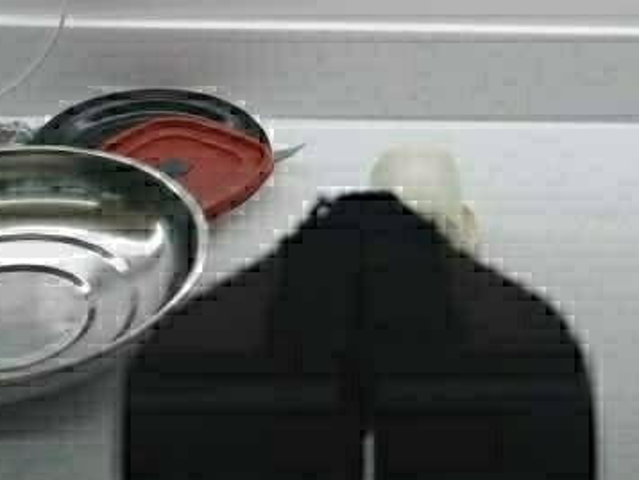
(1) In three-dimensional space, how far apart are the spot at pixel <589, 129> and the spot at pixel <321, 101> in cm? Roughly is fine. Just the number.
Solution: 24
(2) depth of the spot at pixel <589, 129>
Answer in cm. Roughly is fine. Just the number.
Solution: 99
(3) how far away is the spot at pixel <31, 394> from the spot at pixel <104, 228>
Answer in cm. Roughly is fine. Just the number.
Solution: 19
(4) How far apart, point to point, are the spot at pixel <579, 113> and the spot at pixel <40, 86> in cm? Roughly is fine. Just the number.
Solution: 47
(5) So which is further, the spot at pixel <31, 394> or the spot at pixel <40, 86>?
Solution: spot at pixel <40, 86>
